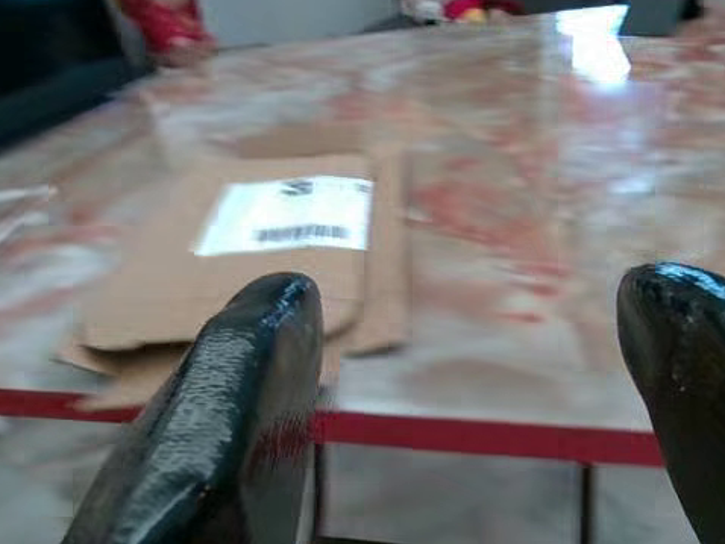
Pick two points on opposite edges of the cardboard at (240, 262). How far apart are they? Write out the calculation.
Real span ≈ 15.7 cm
Endpoints: (110, 277), (406, 245)
Span in pixels = √((406 - 110)² + (277 - 245)²) = 298 px
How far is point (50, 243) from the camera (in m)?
0.421
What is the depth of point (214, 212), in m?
0.365
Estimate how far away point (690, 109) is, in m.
0.432
